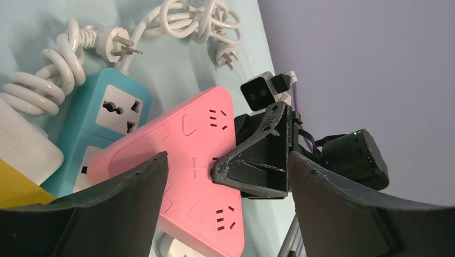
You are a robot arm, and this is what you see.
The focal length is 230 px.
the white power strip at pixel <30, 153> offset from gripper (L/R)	Left by 11.5 cm
